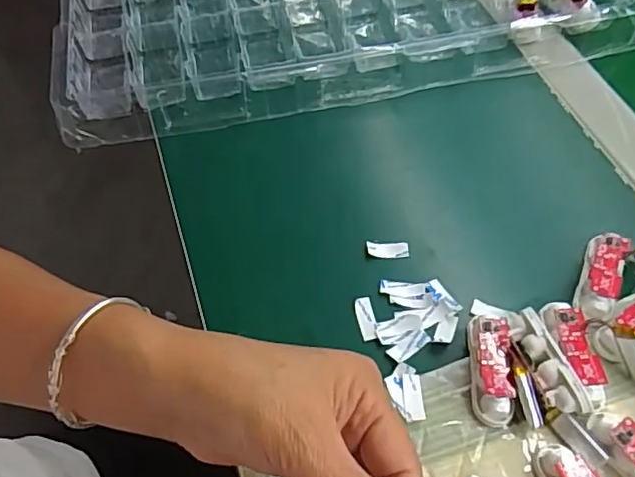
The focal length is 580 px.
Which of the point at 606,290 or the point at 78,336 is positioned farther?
the point at 606,290

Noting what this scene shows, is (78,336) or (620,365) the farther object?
(620,365)

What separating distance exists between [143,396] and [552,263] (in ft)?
0.851

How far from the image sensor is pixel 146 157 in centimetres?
152.7

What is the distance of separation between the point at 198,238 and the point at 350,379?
0.209 meters

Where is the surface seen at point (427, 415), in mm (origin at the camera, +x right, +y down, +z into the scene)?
(59, 97, 326)

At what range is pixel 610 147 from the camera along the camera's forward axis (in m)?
0.421

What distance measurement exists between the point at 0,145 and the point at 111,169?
31.9cm

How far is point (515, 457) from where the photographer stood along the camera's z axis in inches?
12.22

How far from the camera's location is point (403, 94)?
0.454 m

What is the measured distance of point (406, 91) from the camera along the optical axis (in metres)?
0.455

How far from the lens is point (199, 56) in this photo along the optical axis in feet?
1.603

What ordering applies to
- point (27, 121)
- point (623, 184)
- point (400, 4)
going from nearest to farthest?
point (623, 184)
point (400, 4)
point (27, 121)

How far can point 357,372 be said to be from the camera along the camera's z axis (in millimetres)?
245

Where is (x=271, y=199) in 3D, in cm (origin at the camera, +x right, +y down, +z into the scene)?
(-3.5, -2.9, 42.6)

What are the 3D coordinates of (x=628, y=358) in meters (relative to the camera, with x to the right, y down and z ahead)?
(0.167, 0.065, 0.327)

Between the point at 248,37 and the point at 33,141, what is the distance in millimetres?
1271

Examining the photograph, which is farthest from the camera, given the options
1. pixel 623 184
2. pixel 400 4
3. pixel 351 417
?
pixel 400 4

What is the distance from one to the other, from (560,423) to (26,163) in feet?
5.234

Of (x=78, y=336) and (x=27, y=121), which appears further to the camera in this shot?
(x=27, y=121)

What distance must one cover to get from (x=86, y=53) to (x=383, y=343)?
0.354 m

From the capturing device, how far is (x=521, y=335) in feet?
1.093

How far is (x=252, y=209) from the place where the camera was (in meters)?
0.427
